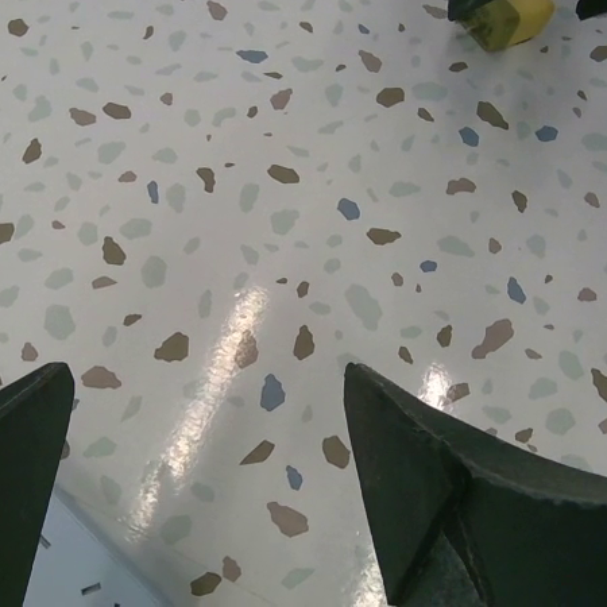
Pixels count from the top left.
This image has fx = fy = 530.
Input: To bring the power strip and the gripper together by moving only the power strip, which way should it go in the camera view: right or left?
Output: Right
Input: Which half, bottom or top, does the yellow charger block at (515, 16) occupy after the frame is given a three-quarter turn anticlockwise?
Output: Bottom
Input: Would the lens need a longer focus distance for the power strip than for the yellow charger block at (515, 16)?
Output: No
Input: From the camera's viewpoint, should the yellow charger block at (515, 16) be moved right or left to close the sideways gap to the power strip?
Output: Left
Input: Suppose the power strip were placed in the yellow charger block at (515, 16)'s spot. Would it appear larger in the camera image than it does now?
Output: No
